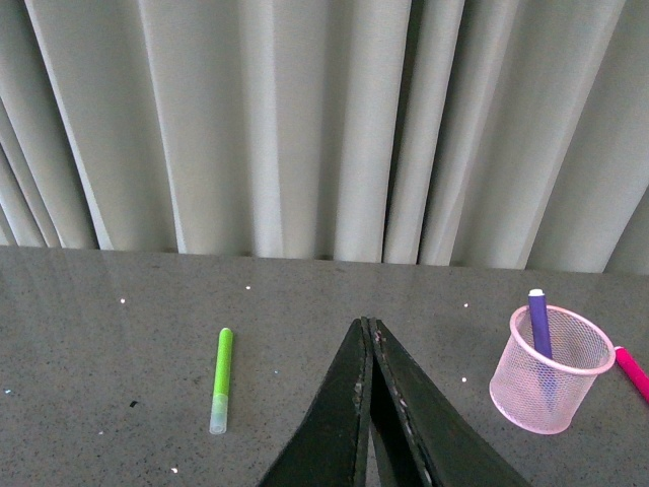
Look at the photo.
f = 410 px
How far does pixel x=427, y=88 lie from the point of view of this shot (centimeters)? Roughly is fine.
51cm or so.
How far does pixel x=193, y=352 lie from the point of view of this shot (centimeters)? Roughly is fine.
47cm or so.
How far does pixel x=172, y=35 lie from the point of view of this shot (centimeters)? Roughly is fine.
49cm or so.
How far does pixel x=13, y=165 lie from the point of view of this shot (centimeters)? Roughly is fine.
57cm or so.
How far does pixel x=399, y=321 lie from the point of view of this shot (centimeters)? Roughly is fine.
53cm or so.
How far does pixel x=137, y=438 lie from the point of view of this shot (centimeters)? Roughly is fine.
37cm or so.
